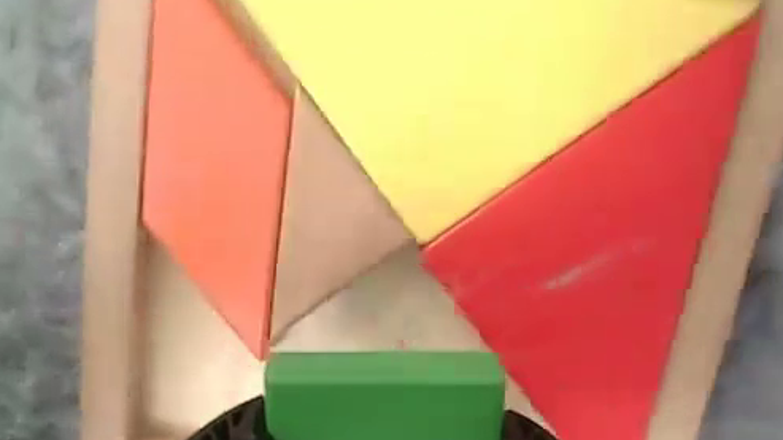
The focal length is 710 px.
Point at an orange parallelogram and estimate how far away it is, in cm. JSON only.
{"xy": [219, 172], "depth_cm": 13.3}
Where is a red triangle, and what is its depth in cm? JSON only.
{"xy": [605, 281], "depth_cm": 13.3}
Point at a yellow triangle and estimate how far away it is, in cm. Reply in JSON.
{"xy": [462, 77], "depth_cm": 12.6}
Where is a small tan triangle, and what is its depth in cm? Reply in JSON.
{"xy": [329, 235], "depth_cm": 13.6}
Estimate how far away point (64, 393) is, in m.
0.154
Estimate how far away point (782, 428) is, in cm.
14.9
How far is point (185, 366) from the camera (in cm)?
15.0
